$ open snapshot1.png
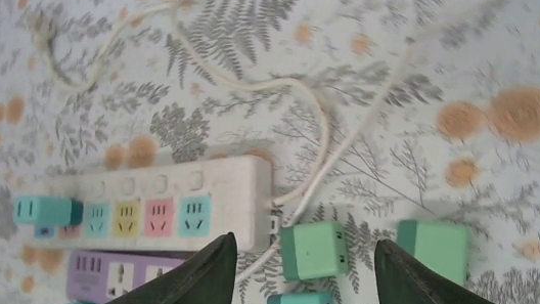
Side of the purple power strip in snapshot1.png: left.
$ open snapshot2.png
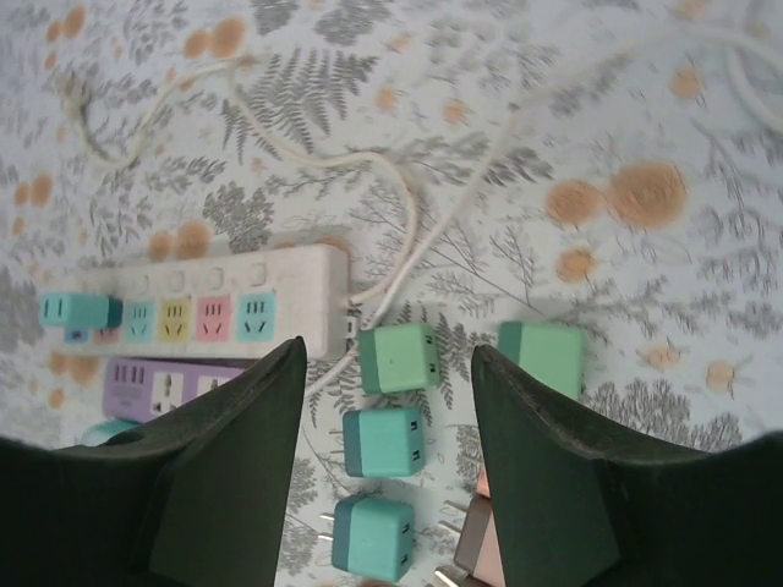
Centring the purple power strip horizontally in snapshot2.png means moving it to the right.
